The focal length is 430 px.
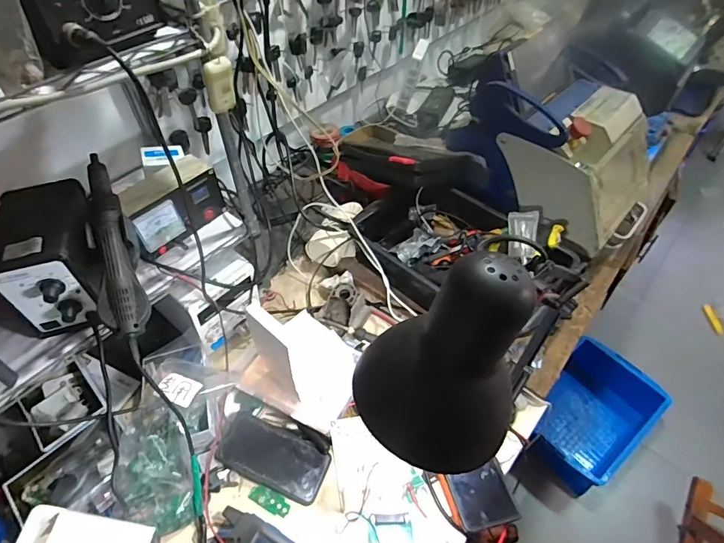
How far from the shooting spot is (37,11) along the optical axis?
363 millimetres

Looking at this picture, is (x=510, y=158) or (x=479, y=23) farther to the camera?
(x=479, y=23)

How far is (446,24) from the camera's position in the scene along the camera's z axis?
1261mm

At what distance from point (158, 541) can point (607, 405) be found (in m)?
1.455

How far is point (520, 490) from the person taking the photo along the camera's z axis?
50.23 inches

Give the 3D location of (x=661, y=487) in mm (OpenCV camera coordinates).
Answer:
(896, 649, 1322)

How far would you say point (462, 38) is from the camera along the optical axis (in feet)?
4.564

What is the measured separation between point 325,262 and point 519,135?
0.423 metres

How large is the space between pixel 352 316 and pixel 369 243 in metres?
0.133

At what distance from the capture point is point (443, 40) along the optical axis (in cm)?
133.0

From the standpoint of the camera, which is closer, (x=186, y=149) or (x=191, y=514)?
(x=191, y=514)

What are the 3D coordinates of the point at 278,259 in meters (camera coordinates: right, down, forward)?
(-0.179, -0.026, 0.920)

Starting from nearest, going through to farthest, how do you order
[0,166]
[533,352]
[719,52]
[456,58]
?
[533,352], [0,166], [719,52], [456,58]

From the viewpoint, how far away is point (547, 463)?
1.245 metres

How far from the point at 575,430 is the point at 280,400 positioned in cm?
116.3

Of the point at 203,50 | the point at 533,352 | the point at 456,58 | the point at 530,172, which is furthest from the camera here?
the point at 456,58

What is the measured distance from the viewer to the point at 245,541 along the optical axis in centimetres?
54.4

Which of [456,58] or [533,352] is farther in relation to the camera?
[456,58]

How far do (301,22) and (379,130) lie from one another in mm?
292

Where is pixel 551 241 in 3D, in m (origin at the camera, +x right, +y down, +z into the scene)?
(0.334, -0.053, 0.771)

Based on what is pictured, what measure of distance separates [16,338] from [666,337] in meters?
2.074

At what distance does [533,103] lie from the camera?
0.748 m

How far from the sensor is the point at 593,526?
1.251 meters
